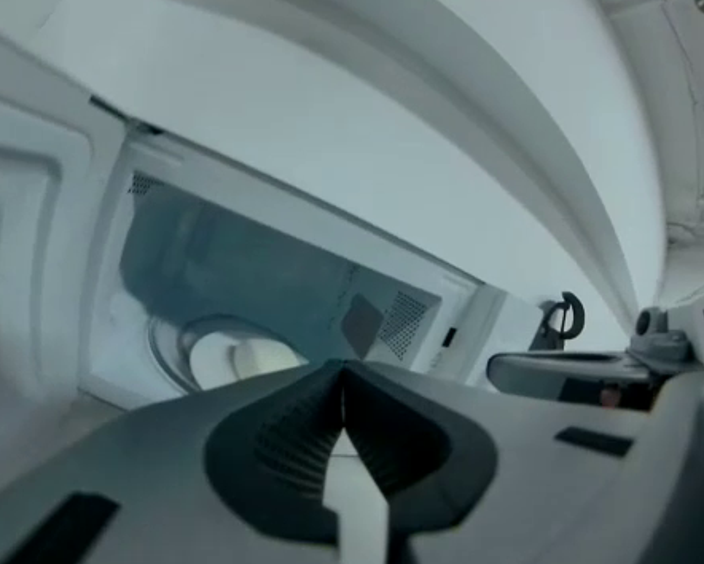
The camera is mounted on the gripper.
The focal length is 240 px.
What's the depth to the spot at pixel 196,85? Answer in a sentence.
The z-distance from the camera to the spot at pixel 196,85 is 298 millimeters.
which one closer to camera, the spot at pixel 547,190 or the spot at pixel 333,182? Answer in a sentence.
Of the spot at pixel 547,190 and the spot at pixel 333,182, the shallower in depth is the spot at pixel 333,182.
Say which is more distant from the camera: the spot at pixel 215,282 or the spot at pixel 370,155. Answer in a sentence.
Between the spot at pixel 215,282 and the spot at pixel 370,155, the more distant from the lens is the spot at pixel 370,155.
